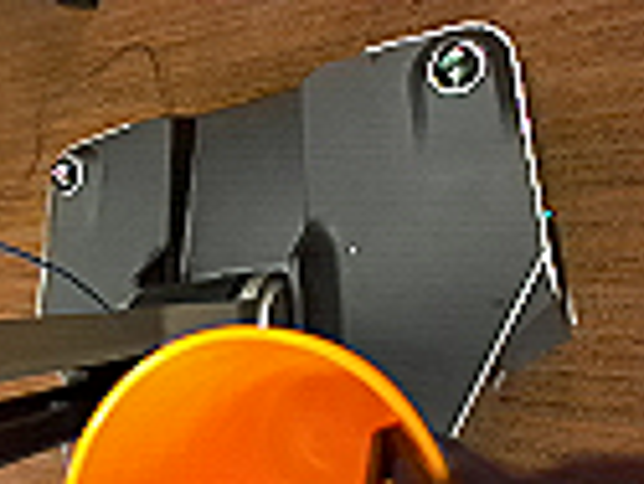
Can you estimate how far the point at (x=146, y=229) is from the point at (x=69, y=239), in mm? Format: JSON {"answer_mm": 141}
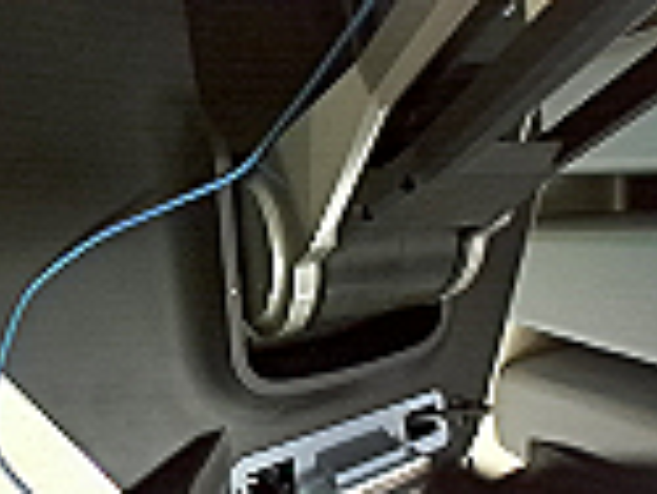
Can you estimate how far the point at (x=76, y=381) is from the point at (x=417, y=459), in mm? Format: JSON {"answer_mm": 279}
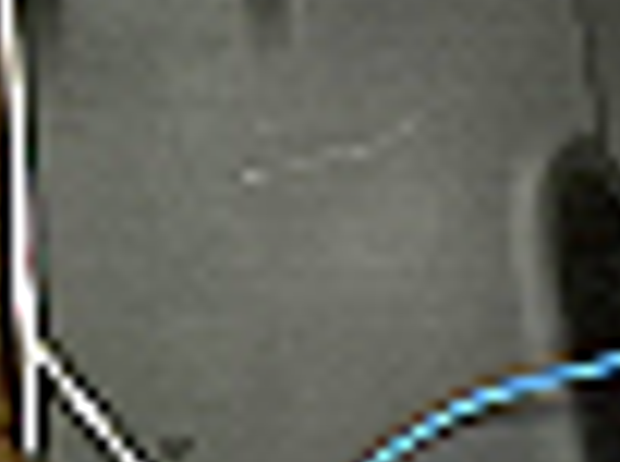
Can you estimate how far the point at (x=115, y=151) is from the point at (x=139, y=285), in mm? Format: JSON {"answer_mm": 51}
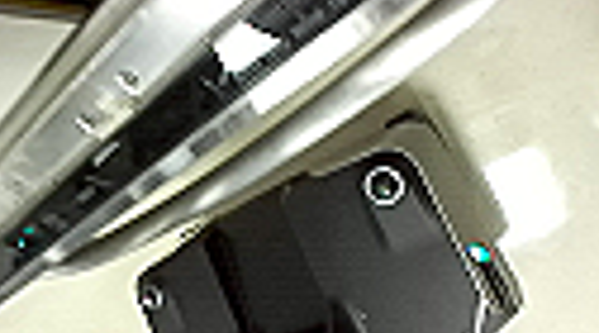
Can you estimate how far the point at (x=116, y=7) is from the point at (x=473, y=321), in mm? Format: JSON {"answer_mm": 547}
